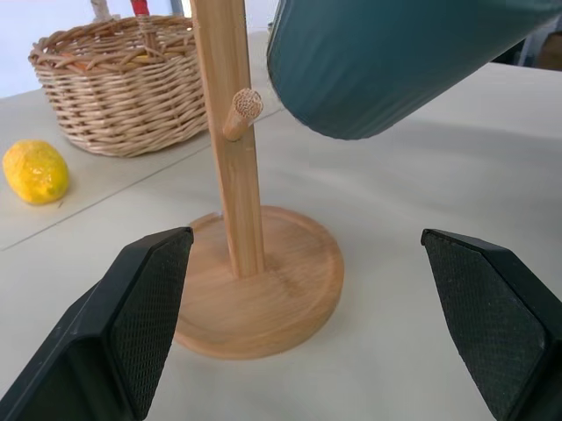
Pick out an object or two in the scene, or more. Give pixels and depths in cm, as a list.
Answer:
- yellow lemon (34, 171): 29.6 cm

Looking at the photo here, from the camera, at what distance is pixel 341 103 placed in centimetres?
12.4

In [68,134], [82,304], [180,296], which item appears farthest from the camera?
[68,134]

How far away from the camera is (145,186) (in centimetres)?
32.9

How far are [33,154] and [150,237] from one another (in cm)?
28.9

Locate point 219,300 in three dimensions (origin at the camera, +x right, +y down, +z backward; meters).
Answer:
(-0.037, 0.054, -0.212)

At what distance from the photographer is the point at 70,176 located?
1.139 ft

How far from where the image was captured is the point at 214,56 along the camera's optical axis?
145 mm

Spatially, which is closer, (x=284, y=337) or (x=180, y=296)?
(x=180, y=296)

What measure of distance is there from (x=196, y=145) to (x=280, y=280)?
227mm

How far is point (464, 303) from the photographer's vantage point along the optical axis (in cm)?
8.0

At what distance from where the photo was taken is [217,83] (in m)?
0.15

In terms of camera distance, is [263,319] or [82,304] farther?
[263,319]

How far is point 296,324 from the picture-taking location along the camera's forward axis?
0.20 m

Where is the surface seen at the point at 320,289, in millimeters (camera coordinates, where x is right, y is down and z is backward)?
(25, 48, -214)

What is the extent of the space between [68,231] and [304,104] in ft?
0.81

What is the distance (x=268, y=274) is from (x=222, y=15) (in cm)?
14.9

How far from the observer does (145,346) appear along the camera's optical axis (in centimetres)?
6.9
